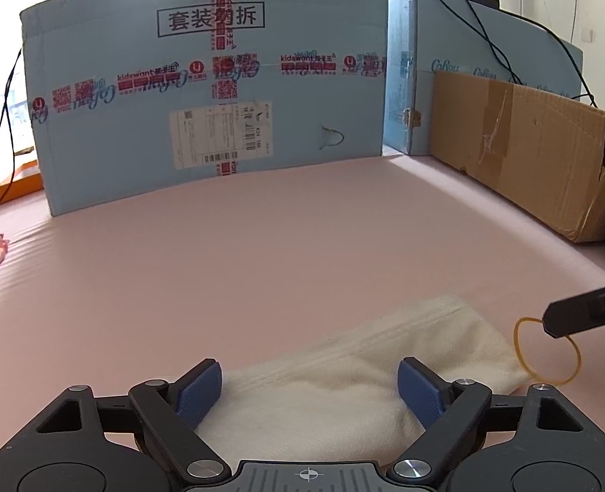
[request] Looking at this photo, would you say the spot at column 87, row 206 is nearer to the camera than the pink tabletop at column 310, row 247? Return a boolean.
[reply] false
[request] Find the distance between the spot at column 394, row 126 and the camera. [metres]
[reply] 0.548 m
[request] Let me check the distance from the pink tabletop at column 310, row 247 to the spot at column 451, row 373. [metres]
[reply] 0.159 m
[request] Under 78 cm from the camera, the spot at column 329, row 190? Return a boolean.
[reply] true
